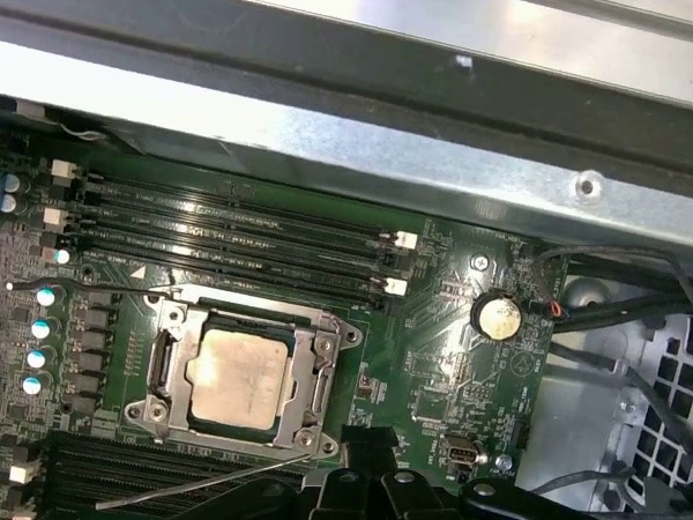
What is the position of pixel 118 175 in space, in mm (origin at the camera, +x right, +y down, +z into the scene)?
(-105, -39, 208)

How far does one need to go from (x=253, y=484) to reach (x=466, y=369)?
0.143 metres

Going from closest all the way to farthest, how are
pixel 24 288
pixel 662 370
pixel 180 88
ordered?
pixel 180 88, pixel 24 288, pixel 662 370

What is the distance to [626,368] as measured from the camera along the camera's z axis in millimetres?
240

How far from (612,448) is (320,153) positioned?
264mm

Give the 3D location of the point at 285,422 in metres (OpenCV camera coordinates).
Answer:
(-0.029, 0.076, 0.212)

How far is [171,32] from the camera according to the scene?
61 millimetres

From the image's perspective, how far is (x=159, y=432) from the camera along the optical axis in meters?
0.216

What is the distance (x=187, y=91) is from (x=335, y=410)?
187 millimetres

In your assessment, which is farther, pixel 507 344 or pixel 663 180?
pixel 507 344

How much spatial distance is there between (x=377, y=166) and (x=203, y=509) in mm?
82

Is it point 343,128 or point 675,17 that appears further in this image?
point 675,17

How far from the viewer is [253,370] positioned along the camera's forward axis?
0.210 metres

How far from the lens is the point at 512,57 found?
24.4 centimetres

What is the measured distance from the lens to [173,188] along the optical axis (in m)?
0.210

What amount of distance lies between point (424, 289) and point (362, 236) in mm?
40

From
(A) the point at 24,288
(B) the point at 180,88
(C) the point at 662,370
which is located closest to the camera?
(B) the point at 180,88

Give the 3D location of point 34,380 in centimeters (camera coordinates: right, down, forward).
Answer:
(-14.3, 5.5, 20.4)

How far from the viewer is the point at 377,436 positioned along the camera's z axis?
151 mm

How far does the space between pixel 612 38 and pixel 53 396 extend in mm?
339

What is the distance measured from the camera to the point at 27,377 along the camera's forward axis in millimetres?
212

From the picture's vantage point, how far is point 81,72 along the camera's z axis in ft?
0.203

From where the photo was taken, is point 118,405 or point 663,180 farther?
point 118,405
